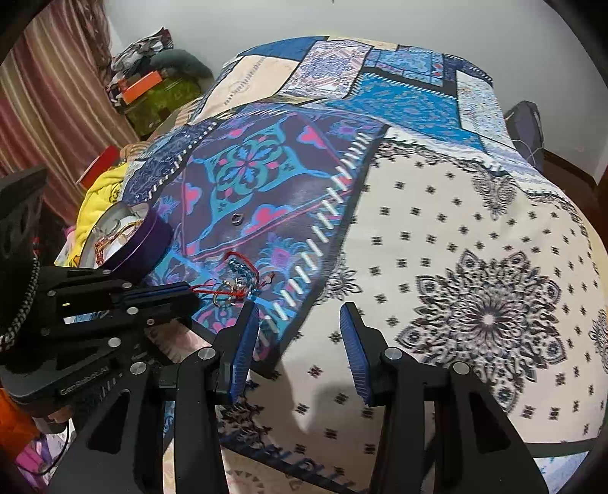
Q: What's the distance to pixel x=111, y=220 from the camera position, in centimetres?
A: It's roughly 18.9 centimetres from the lens.
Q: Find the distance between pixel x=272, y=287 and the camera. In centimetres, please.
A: Approximately 15.1 centimetres.
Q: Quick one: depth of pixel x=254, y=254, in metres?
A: It's roughly 0.166 metres from the lens.
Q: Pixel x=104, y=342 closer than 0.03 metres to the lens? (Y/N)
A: N
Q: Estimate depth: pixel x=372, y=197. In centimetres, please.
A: That's 15.7 centimetres.
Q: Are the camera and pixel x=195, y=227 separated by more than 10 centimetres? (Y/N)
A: Y
